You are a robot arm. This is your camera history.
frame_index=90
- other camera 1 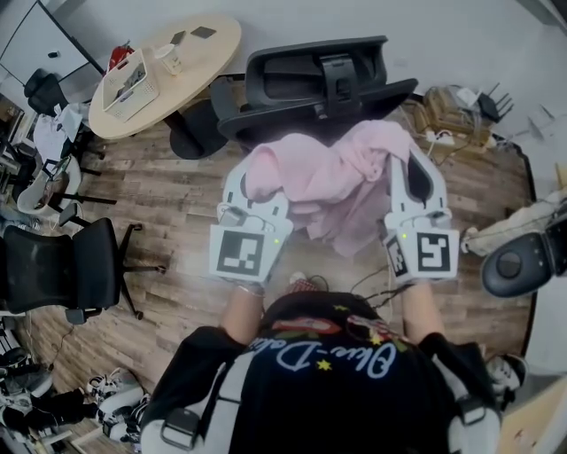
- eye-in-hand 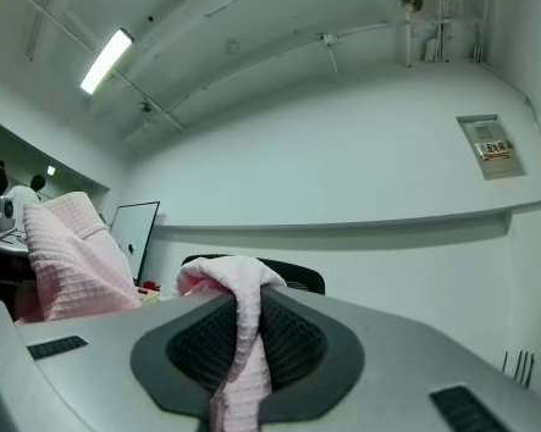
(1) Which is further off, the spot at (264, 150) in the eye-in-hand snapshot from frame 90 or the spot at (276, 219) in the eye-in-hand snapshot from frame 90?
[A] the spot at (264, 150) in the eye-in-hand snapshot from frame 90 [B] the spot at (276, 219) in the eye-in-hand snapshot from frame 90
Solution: [A] the spot at (264, 150) in the eye-in-hand snapshot from frame 90
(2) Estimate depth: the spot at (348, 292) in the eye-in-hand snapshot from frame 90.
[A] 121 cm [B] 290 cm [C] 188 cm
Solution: [A] 121 cm
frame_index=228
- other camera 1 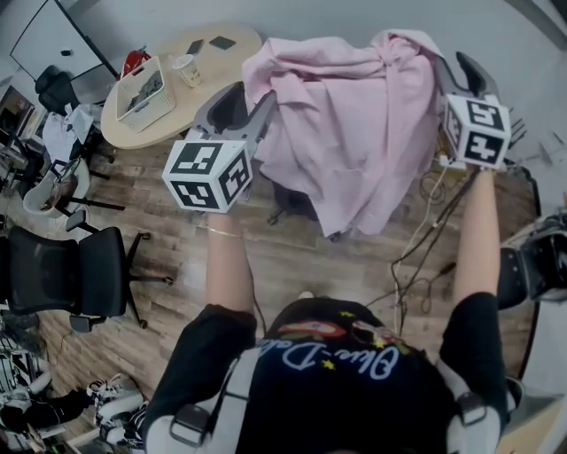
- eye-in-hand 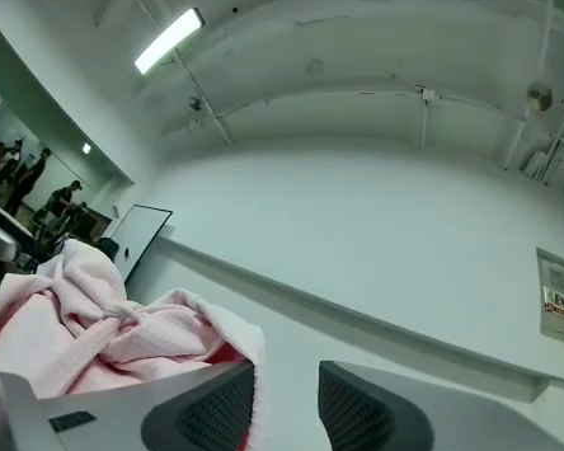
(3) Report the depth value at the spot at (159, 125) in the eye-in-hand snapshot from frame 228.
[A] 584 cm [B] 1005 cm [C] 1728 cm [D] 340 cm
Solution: [D] 340 cm
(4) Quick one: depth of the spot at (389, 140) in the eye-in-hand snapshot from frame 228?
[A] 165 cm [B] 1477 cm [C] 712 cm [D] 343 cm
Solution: [A] 165 cm
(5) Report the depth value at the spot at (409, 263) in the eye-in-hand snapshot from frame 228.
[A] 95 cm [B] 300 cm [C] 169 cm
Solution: [A] 95 cm
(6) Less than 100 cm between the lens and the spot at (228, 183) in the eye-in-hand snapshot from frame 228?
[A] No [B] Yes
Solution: [A] No
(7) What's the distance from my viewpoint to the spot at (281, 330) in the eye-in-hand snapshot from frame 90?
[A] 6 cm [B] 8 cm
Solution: [B] 8 cm
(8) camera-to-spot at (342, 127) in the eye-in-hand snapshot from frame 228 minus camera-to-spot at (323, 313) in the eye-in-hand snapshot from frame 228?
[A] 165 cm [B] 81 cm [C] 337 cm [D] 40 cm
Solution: [B] 81 cm
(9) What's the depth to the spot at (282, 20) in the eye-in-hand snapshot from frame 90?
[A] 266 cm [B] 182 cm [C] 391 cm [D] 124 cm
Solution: [D] 124 cm
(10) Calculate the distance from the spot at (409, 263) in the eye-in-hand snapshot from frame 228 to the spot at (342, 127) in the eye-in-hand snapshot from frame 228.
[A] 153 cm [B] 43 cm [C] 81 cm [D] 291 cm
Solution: [A] 153 cm
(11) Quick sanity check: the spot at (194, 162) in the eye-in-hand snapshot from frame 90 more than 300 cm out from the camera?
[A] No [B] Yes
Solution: [A] No
